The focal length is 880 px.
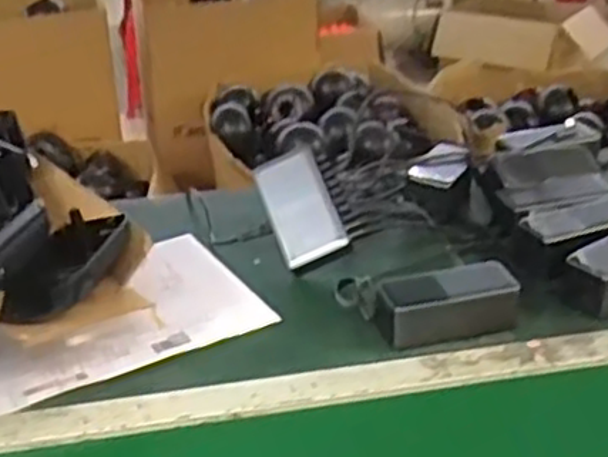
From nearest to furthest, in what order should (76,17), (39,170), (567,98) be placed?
(39,170) → (567,98) → (76,17)

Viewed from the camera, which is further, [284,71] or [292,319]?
[284,71]

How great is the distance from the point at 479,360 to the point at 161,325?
0.301 metres

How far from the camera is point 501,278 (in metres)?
0.821

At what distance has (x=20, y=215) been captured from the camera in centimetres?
75.6

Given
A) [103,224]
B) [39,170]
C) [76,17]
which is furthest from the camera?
[76,17]

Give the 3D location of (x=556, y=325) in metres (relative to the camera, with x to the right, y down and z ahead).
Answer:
(0.245, 0.095, 0.864)

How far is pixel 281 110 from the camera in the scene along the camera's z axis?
2008mm

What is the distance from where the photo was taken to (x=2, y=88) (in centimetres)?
235.4

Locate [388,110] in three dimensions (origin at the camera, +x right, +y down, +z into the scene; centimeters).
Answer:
(19.3, -27.1, 207.8)

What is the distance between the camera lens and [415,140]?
1.975 metres

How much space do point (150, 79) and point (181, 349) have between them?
1759mm

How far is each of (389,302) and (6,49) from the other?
1.831 metres

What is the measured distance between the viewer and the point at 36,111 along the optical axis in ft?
7.839

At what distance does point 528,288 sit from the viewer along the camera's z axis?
904 millimetres

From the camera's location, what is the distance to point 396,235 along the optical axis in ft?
3.232

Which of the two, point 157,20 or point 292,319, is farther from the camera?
point 157,20

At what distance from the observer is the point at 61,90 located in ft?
7.774

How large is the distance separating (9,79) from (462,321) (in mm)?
1864

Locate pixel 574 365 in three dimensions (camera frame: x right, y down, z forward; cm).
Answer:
(23.9, 12.1, 78.5)

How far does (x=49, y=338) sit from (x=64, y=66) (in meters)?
1.770

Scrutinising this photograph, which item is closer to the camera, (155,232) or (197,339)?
(197,339)

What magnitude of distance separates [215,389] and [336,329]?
152 mm
